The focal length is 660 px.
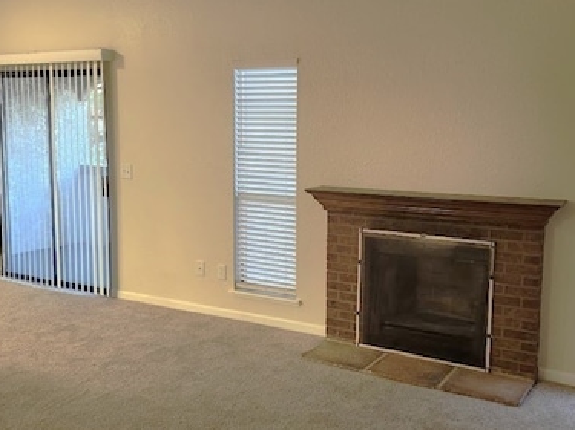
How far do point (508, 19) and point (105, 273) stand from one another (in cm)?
369

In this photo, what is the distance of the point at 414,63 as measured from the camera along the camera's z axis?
406 cm

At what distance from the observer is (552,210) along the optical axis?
360 centimetres

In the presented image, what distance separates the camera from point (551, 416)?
335 cm

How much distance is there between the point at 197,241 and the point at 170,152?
71cm

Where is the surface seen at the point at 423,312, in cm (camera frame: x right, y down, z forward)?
(86, 62, 416)

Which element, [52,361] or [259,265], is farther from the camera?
[259,265]

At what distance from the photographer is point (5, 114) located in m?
6.04

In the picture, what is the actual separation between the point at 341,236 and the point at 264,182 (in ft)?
2.46

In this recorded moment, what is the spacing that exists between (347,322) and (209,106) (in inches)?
73.3

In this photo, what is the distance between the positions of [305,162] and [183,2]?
1548 mm

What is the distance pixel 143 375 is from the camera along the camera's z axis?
3.88m

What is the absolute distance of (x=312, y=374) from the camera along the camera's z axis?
391 cm

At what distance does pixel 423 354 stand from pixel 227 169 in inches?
75.5

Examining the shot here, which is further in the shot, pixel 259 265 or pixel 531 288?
pixel 259 265

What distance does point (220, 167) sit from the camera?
16.1 feet

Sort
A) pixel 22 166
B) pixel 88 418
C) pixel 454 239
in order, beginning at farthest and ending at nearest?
pixel 22 166, pixel 454 239, pixel 88 418

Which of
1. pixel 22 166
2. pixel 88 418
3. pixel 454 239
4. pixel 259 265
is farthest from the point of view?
pixel 22 166

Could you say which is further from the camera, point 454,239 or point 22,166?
point 22,166

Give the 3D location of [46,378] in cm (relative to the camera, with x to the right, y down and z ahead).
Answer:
(-139, 94, 384)

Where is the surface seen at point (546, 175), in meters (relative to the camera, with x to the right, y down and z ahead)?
(1.46, -0.22, 3.73)

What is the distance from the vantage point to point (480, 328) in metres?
3.96

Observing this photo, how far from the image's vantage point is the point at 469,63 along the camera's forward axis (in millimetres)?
3888
